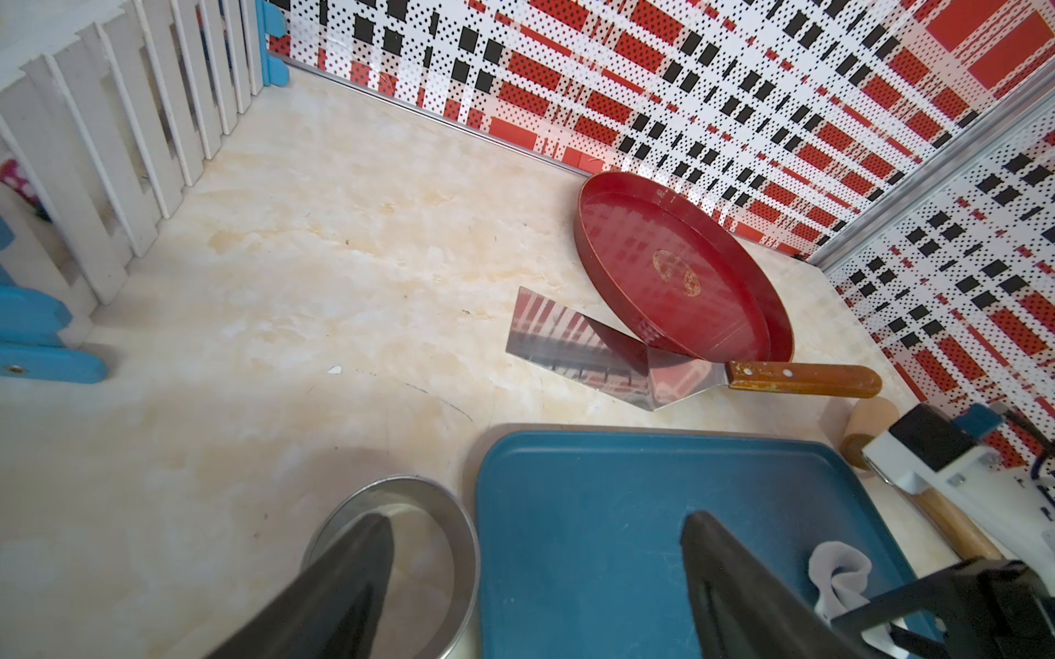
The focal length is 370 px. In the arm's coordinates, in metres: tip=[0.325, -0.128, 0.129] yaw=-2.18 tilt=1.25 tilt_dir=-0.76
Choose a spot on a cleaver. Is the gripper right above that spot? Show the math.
Cleaver: pixel (583, 347)
Where the gripper would land: (432, 604)
Gap right in the image ≈ 0.097 m
Gap up in the image ≈ 0.171 m
Image right, in the arm's axes = (cos(yaw), sin(yaw)) = (cos(-2.18), sin(-2.18)) = (-0.572, -0.820)
Image up, in the arm's axes = (-sin(yaw), cos(yaw)) = (0.820, -0.572)
Move = gap right × image right + gap up × image up = 0.097 × (-0.572, -0.820) + 0.171 × (0.820, -0.572) = (0.085, -0.177) m
Goal = tip + move = (0.325, -0.128) + (0.085, -0.177) = (0.410, -0.305) m
Length of the move = √(0.085² + (-0.177)²) = 0.196 m
Lined up (within 0.02 m)? 0.196 ≥ 0.02, so no
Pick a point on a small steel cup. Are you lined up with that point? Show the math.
Small steel cup: pixel (459, 564)
Where the gripper would land: (432, 604)
Gap right in the image ≈ 0.009 m
Gap up in the image ≈ 0.014 m
Image right, in the arm's axes = (cos(yaw), sin(yaw)) = (cos(-2.18), sin(-2.18)) = (-0.572, -0.820)
Image up, in the arm's axes = (-sin(yaw), cos(yaw)) = (0.820, -0.572)
Move = gap right × image right + gap up × image up = 0.009 × (-0.572, -0.820) + 0.014 × (0.820, -0.572) = (0.006, -0.015) m
Goal = tip + move = (0.325, -0.128) + (0.006, -0.015) = (0.331, -0.143) m
Length of the move = √(0.006² + (-0.015)²) = 0.016 m
Lined up (within 0.02 m)? 0.016 < 0.02, so yes
